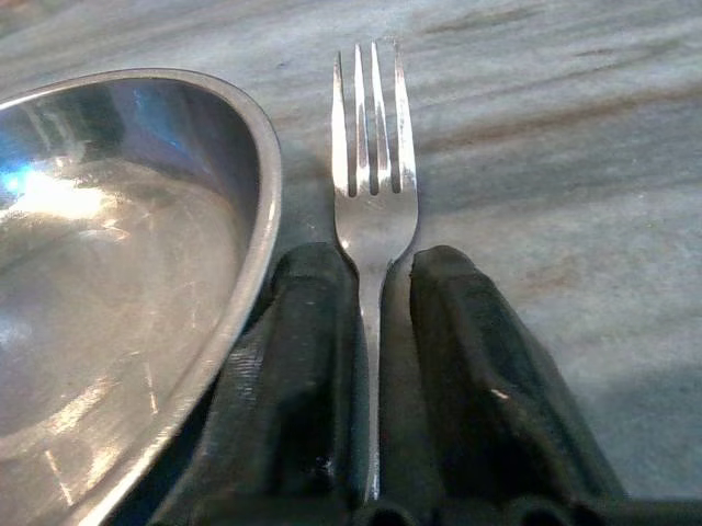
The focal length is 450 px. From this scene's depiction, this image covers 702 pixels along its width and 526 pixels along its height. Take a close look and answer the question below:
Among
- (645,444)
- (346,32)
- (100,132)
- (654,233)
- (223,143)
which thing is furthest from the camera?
(346,32)

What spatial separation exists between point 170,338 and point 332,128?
0.080 metres

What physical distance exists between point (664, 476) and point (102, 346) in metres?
0.120

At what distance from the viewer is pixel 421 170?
0.124 m

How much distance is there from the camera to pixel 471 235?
10.4 cm

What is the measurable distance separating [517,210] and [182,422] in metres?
0.085

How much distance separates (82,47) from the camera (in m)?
0.250

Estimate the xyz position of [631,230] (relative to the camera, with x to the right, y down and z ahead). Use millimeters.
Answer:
(62, -6, 98)

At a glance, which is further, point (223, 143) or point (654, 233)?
point (223, 143)

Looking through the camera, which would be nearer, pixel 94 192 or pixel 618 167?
pixel 618 167

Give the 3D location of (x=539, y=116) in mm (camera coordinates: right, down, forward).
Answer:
(55, -41, 129)

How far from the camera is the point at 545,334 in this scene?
83 mm

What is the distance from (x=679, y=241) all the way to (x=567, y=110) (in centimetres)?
5.3

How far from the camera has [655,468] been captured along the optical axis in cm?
7.1

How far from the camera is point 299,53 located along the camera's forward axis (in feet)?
0.619

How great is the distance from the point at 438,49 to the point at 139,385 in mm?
149

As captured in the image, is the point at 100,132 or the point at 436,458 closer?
the point at 436,458

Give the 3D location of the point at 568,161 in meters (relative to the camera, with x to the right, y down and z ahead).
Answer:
(0.057, -0.025, 0.116)

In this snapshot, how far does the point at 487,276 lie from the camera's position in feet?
0.307

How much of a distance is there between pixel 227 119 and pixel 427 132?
57 millimetres

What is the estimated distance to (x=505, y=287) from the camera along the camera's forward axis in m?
0.091

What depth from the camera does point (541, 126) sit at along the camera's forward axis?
0.416ft

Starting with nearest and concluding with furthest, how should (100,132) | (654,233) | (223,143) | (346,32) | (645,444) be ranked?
(645,444) → (654,233) → (223,143) → (100,132) → (346,32)
